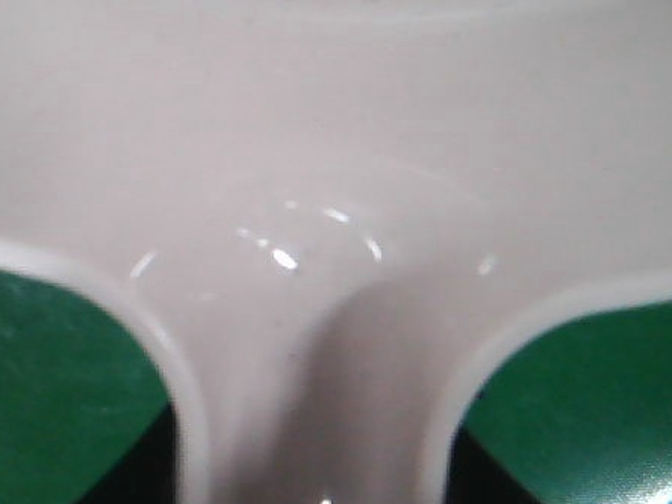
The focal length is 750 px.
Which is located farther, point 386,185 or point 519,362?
point 519,362

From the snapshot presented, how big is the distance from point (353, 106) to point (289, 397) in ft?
0.153

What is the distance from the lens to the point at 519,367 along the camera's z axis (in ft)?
0.560

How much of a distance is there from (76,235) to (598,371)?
0.117 metres

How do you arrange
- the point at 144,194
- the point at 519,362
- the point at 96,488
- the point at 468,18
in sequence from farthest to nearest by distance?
1. the point at 519,362
2. the point at 468,18
3. the point at 144,194
4. the point at 96,488

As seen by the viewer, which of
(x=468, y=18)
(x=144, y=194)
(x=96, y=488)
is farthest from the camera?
(x=468, y=18)

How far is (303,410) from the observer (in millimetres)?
103

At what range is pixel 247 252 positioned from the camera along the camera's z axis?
0.110m

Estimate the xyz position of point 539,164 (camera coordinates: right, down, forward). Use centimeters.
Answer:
(3.0, -1.3, 11.4)

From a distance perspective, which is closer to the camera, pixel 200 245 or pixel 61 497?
pixel 200 245

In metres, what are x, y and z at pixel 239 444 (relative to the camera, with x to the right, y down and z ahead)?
(-0.013, 0.025, 0.097)

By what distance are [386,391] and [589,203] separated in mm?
40

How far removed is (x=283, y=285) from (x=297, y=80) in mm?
35

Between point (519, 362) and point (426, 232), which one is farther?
point (519, 362)

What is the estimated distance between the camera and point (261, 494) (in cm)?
9.4

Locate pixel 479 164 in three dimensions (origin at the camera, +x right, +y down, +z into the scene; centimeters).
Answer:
(2.2, -1.3, 11.5)

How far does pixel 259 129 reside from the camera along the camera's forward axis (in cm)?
11.5

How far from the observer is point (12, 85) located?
0.344 feet

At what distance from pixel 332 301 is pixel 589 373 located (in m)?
0.088

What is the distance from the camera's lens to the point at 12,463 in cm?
18.1

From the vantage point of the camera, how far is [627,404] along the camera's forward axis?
0.175 meters

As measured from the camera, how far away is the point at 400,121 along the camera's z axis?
0.118 metres
